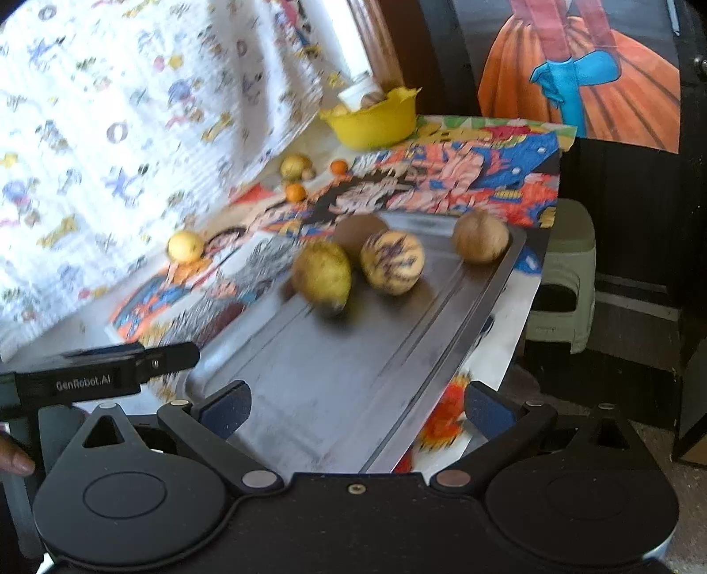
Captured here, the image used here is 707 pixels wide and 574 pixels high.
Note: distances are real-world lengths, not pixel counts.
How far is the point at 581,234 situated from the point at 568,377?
0.392m

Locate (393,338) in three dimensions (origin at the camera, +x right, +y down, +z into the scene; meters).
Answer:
(0.026, 0.025, 0.241)

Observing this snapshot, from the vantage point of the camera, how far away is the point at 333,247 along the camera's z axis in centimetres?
28.0

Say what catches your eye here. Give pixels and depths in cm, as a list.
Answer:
- striped yellow melon-like fruit [392,263]: 25.0 cm
- metal tray [345,380]: 22.6 cm
- yellow bowl [376,124]: 55.2 cm
- yellow-green pear [323,276]: 26.6 cm
- yellow round fruit [186,246]: 44.4 cm
- green stool [561,283]: 70.5 cm

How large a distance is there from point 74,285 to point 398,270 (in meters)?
0.462

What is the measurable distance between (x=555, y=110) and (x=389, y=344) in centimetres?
83.7

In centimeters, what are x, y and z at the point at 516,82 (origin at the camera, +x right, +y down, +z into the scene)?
(41.9, -58.5, 64.7)

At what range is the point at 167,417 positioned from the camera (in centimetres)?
7.4

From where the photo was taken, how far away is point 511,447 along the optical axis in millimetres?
64

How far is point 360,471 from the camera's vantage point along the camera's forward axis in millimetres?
171

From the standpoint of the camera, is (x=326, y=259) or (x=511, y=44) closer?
(x=326, y=259)

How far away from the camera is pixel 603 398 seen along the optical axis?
2.226ft

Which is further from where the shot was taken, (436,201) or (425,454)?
(436,201)

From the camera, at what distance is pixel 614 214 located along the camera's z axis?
2.391 feet

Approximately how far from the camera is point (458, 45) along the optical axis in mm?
652

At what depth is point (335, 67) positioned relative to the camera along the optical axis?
2.056 feet

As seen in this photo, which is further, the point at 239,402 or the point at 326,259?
the point at 326,259

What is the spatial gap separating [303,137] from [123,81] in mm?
399
